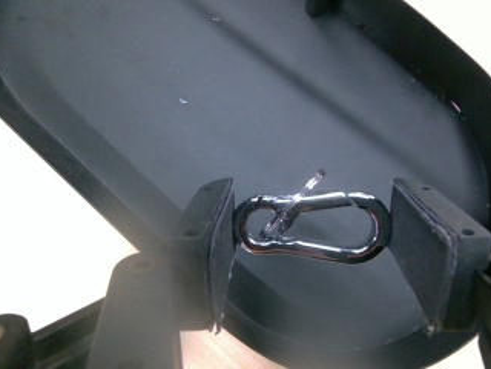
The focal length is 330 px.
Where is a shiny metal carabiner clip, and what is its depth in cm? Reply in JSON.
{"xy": [292, 205], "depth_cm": 9.2}
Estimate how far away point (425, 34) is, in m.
0.154
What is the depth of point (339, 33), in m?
0.176
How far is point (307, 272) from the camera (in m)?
0.159
